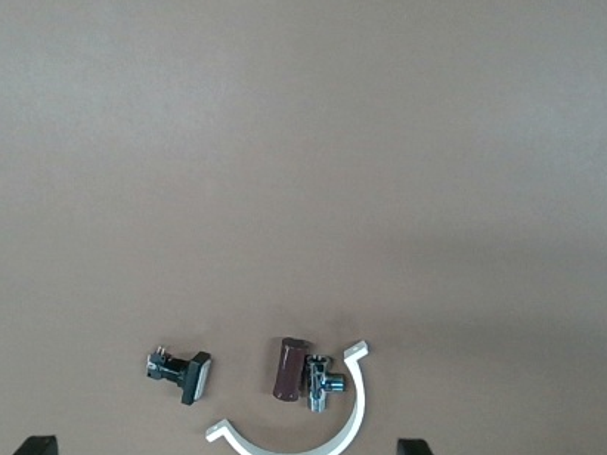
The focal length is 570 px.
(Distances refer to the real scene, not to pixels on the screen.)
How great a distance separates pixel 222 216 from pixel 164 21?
0.201 m

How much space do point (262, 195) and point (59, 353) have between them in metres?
0.284

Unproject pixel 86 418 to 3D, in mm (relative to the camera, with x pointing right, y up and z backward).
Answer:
(-244, -215, -617)

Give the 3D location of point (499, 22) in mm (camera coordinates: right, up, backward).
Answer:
(188, 196, -572)

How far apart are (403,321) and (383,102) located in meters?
0.226

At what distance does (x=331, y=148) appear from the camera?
58.5 cm

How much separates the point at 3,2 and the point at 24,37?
0.039m

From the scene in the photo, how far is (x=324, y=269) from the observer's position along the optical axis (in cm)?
60.0

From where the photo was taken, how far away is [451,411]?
0.621 m

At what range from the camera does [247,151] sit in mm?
584

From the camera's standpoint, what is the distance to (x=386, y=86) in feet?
1.896

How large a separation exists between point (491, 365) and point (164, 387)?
0.353 meters

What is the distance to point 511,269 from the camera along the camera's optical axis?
60.3cm

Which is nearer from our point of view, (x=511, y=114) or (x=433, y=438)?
(x=511, y=114)

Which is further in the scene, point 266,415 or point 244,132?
point 266,415

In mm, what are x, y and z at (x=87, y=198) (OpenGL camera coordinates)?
(-226, 30, -588)

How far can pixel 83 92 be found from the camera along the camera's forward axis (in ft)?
1.883

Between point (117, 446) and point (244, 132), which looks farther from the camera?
point (117, 446)

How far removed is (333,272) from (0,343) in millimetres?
375

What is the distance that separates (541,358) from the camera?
615 mm

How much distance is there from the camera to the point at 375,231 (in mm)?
596
